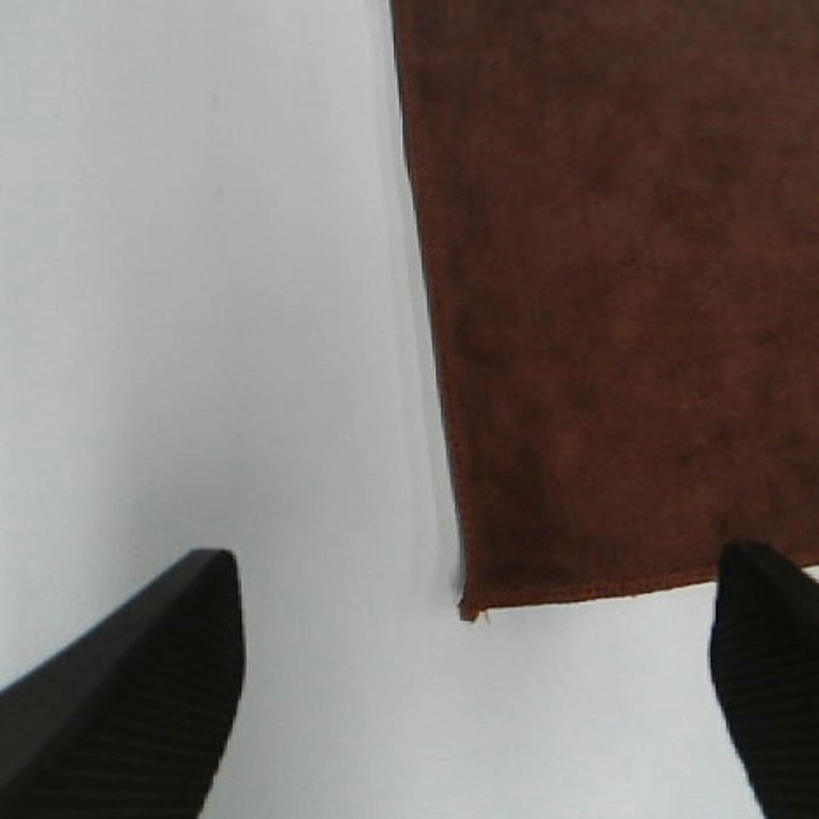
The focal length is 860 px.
Input: How far to the left or right of where the gripper is pointing is the towel located at column 725, row 282? In inches, please.
Output: My estimate is 4 inches right.
Input: How far in front of the tool tip does the towel located at column 725, row 282 sit along the approach axis, ignoring sideways offset? In inches, please.
Output: 8 inches along the approach axis.
